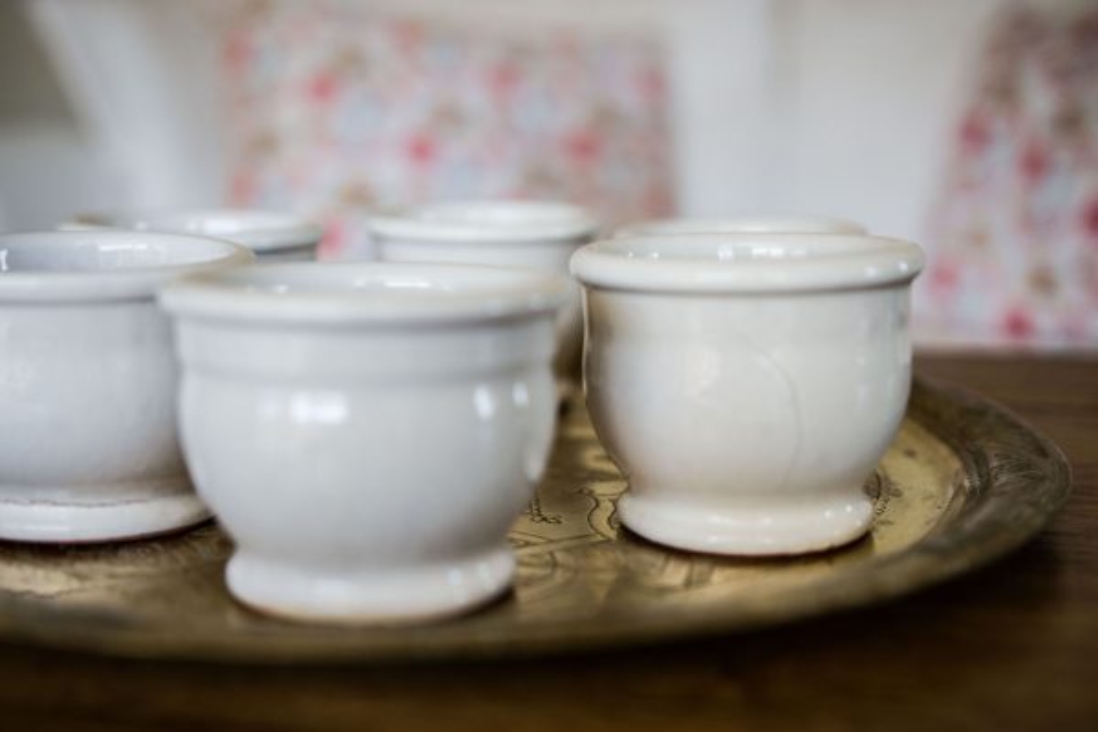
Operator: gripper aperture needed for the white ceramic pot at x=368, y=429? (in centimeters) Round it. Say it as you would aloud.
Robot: eight centimetres
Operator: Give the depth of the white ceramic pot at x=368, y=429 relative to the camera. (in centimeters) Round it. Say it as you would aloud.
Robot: forty-five centimetres
